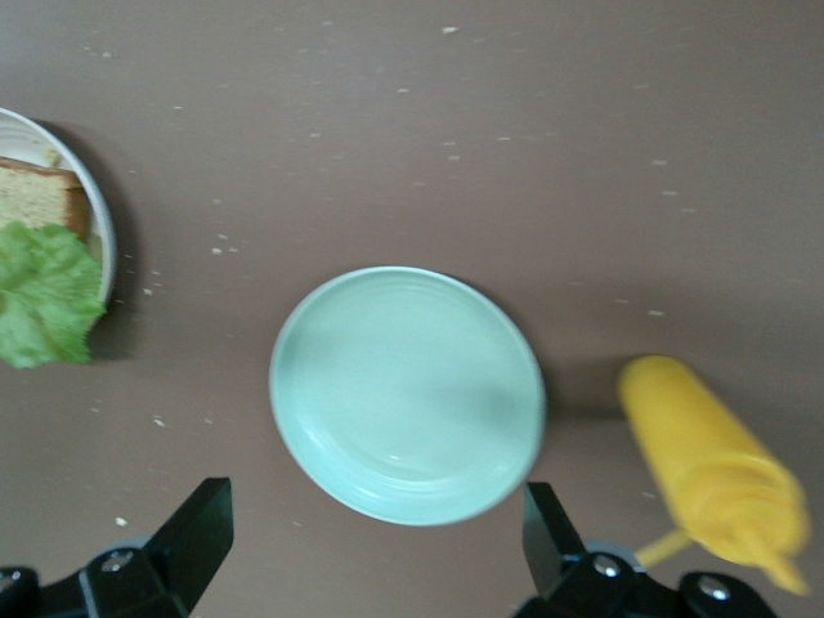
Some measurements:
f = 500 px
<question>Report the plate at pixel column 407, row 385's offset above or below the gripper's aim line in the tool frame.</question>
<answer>Move the gripper 0.020 m down.</answer>
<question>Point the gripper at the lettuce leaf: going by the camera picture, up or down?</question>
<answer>Go up.</answer>
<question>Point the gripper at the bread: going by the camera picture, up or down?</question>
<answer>Go up.</answer>
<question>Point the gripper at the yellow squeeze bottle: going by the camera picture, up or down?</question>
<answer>Go down.</answer>
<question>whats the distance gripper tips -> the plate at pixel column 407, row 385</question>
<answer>The gap is 0.210 m.</answer>
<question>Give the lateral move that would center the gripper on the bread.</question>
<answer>From here, 0.280 m left.</answer>
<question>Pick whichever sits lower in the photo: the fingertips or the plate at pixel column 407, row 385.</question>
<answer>The fingertips are lower in the photo.</answer>
